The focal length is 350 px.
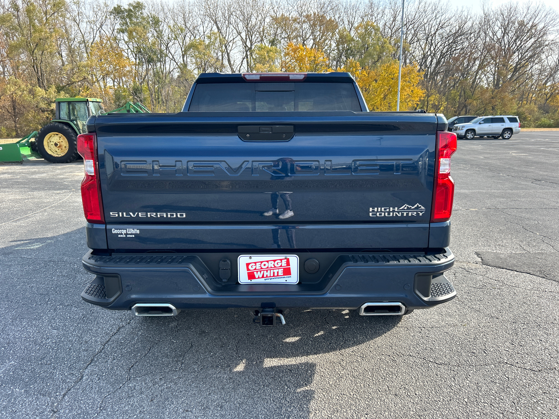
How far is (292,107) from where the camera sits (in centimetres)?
356

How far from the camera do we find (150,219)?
2227mm

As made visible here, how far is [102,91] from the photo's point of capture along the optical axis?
27641 millimetres

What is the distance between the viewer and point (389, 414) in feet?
6.87

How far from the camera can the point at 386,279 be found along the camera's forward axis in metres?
2.20

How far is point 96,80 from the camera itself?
27469mm

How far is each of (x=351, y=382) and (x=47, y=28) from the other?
3189cm

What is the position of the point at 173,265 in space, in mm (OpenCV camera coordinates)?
(-654, 346, 2176)

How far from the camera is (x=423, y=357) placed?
8.61ft

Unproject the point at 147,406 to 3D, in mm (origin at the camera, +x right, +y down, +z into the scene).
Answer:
(-809, 1213, 2168)

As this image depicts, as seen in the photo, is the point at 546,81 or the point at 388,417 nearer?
the point at 388,417

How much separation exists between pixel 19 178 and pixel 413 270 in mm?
13555

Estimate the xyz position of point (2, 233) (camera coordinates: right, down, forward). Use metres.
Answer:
(-4.60, 0.40, 5.86)

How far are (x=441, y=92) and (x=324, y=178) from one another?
190 feet

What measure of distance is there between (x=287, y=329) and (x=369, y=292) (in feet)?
3.51

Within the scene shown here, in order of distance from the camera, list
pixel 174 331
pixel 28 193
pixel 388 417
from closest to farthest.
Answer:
pixel 388 417 → pixel 174 331 → pixel 28 193

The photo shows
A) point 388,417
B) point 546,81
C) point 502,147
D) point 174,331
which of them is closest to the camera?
point 388,417

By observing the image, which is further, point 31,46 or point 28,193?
point 31,46

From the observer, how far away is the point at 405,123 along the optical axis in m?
2.11

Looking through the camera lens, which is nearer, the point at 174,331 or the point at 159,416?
the point at 159,416

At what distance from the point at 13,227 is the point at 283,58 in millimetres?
28677

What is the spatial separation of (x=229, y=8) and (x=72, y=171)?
3923 cm

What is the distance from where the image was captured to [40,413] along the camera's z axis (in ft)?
6.95
